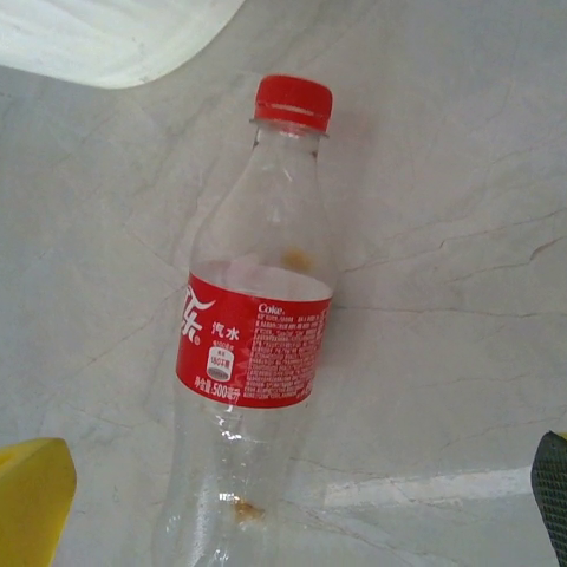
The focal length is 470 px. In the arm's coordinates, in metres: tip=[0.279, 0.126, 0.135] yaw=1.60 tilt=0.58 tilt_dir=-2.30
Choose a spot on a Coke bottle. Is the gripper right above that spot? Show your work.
Coke bottle: at (260, 319)
Going straight down, the gripper lands at: (424, 344)
Error right in the picture: about -0.050 m
Error up in the picture: about 0.016 m
Picture right, in the arm's axes = (cos(yaw), sin(yaw)) = (cos(1.60), sin(1.60)) = (-0.029, 1.000)
Picture up, in the arm's axes = (-sin(yaw), cos(yaw)) = (-1.000, -0.029)
Move = error right * picture right + error up * picture up = -0.050 * (-0.029, 1.000) + 0.016 * (-1.000, -0.029) = (-0.015, -0.050) m
New position = tip + move = (0.279, 0.126) + (-0.015, -0.050) = (0.264, 0.076) m
Length of the move = sqrt((-0.015)^2 + (-0.050)^2) = 0.052 m
Lined up (within 0.02 m)? 0.052 >= 0.02, so no
